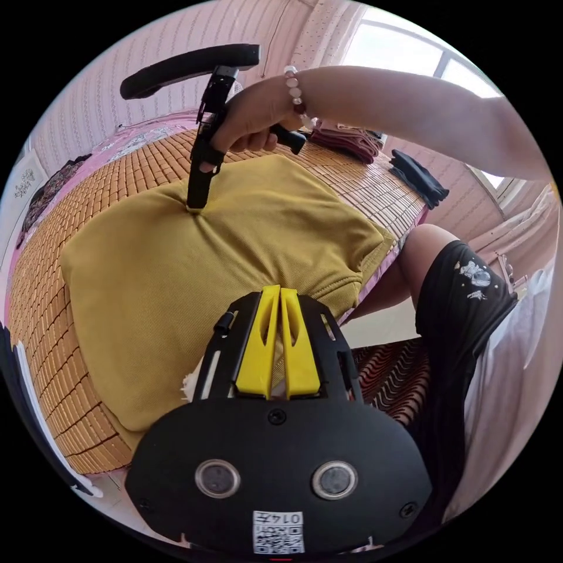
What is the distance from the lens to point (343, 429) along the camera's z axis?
0.132ft

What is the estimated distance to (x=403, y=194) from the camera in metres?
0.432

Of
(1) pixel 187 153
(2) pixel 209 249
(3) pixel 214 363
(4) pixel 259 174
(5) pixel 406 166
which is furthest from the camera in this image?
(5) pixel 406 166

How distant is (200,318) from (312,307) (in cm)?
11.4

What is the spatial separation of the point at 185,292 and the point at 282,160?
267 mm

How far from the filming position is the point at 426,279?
243 mm

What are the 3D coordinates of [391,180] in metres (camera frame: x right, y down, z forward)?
(0.410, -0.402, 0.466)

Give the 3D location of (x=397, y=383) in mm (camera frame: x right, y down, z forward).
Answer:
(201, 170, 218)

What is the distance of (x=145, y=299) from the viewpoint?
0.144 m

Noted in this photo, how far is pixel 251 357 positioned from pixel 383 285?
44.5 centimetres

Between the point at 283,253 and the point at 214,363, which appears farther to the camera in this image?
the point at 283,253

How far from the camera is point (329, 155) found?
0.424 meters

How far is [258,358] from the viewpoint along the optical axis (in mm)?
72

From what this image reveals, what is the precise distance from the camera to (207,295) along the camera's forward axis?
0.160m

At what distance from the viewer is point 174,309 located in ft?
0.484

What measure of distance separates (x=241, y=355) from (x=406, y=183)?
84.3cm

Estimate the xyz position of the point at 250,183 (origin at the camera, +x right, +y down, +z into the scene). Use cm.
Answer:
(-5.0, -15.8, 22.3)

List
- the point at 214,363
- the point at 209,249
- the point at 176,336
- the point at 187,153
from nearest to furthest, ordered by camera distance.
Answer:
the point at 214,363 < the point at 176,336 < the point at 209,249 < the point at 187,153

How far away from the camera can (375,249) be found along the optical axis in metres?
0.212

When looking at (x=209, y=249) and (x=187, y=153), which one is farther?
(x=187, y=153)

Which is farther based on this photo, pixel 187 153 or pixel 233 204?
pixel 187 153

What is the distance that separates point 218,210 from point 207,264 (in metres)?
0.080

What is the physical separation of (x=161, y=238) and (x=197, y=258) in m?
0.067
